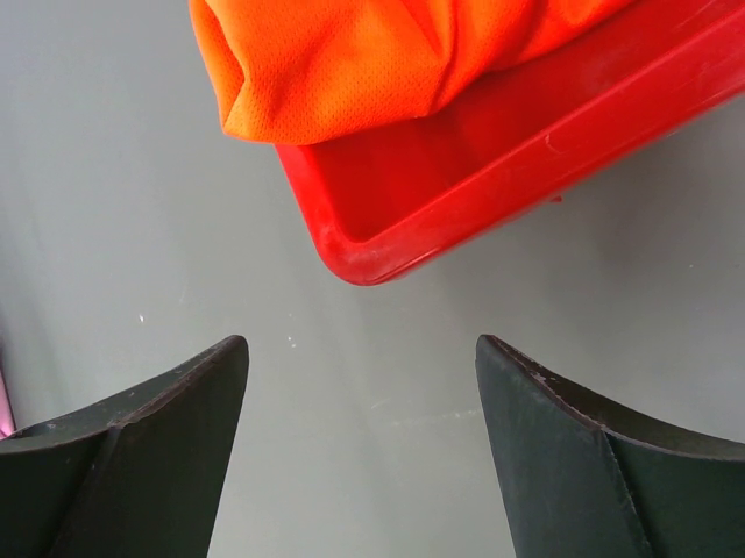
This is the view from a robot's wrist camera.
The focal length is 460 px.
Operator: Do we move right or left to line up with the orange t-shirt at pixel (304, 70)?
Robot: left
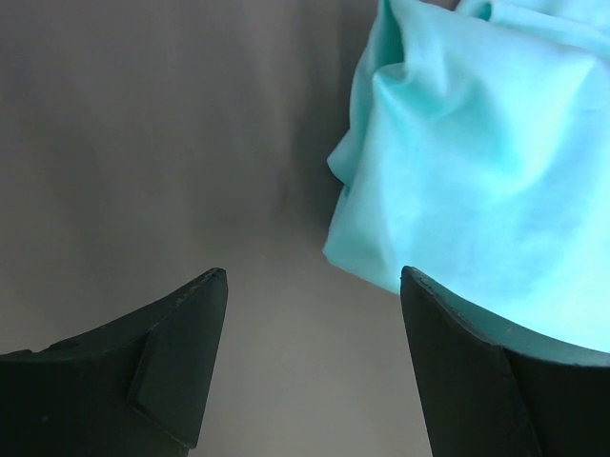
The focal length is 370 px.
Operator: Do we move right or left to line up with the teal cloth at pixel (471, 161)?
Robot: right
